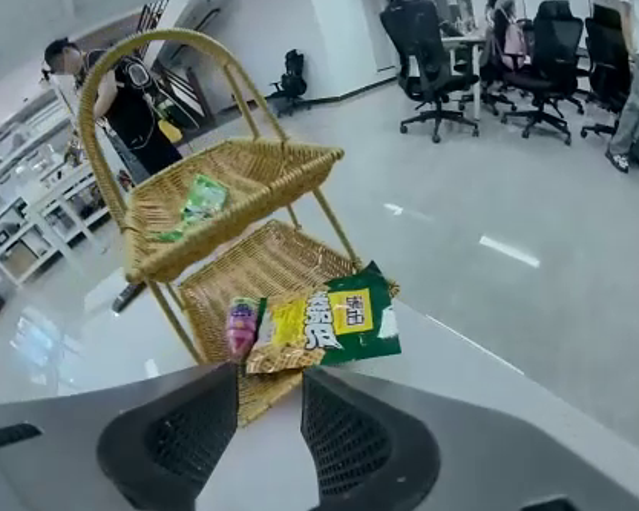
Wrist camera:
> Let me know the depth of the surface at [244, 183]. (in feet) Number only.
0.7
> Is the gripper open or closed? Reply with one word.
Open
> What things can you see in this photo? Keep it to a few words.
Wicker stand, snack packets, purple-pink item, office chairs, desks, people
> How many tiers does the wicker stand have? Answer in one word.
Two
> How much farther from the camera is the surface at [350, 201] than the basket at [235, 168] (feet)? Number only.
3.6
